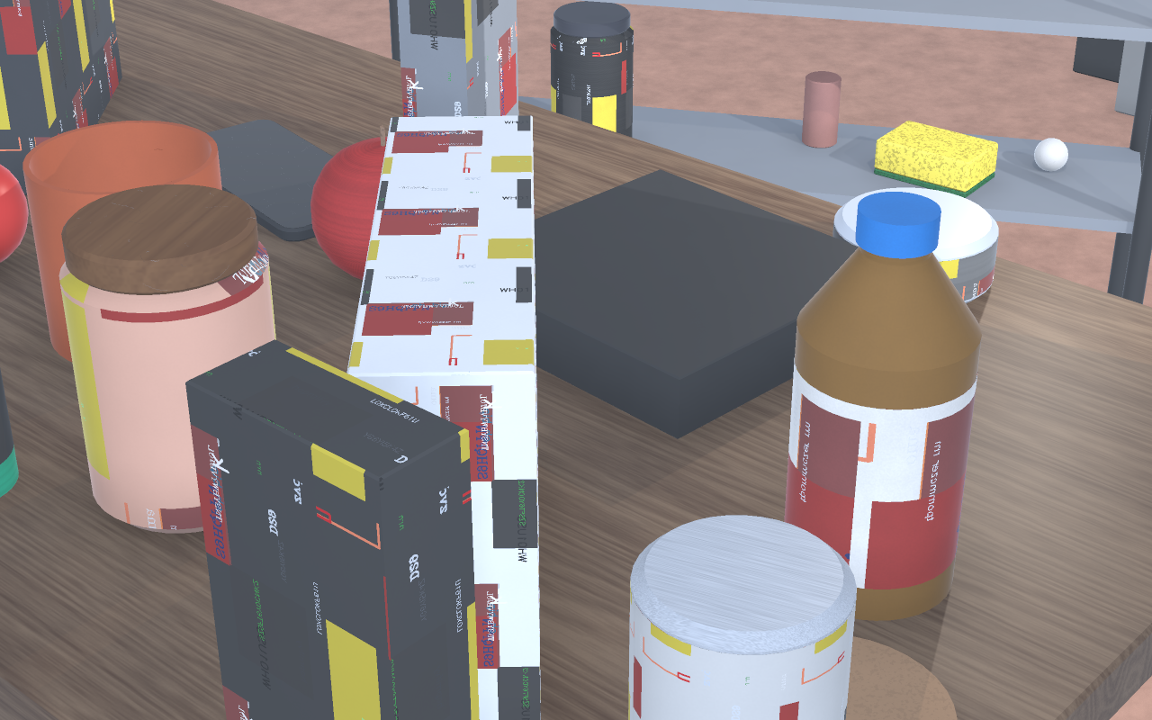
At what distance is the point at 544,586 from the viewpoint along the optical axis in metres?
0.736

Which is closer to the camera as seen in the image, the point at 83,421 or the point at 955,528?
the point at 955,528

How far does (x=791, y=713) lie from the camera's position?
0.523m

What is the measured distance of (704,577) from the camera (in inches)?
21.01

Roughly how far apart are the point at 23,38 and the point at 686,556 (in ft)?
2.090

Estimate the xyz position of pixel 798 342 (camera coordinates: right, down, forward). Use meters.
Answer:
(0.083, -0.007, 0.689)

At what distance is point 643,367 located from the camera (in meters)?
0.832

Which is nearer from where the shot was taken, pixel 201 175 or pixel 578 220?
pixel 201 175

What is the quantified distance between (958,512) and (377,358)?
26.2 centimetres

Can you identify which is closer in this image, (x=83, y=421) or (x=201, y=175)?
(x=83, y=421)

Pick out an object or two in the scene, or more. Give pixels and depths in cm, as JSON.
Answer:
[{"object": "box", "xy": [674, 298], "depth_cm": 88.5}, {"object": "bottle", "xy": [886, 410], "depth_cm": 66.9}]

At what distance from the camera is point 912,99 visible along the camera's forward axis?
12.418 feet

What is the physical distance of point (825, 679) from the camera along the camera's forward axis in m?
0.525

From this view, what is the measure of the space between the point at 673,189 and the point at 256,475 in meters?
0.508

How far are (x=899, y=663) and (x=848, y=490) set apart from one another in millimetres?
67

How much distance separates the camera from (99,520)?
2.550ft

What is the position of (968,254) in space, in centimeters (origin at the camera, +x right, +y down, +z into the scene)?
(19.8, -5.3, 92.8)

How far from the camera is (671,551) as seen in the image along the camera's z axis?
1.788ft
